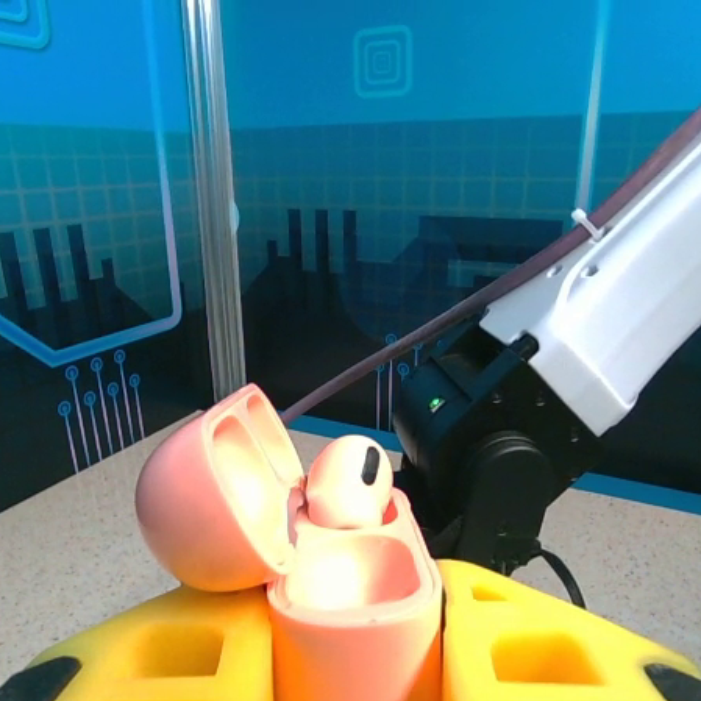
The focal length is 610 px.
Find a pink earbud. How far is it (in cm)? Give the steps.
Position in the image: (348, 483)
Opposite edges: (306, 482), (391, 482)
Size in the image = 391 - 306 = 85 px
Actual size: about 1.5 cm
Depth = focal length * actual size / size in the image = 610 * 1.5 / 85 = 10.8 cm
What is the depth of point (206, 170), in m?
0.850
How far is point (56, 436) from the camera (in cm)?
71.5
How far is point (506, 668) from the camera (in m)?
0.068
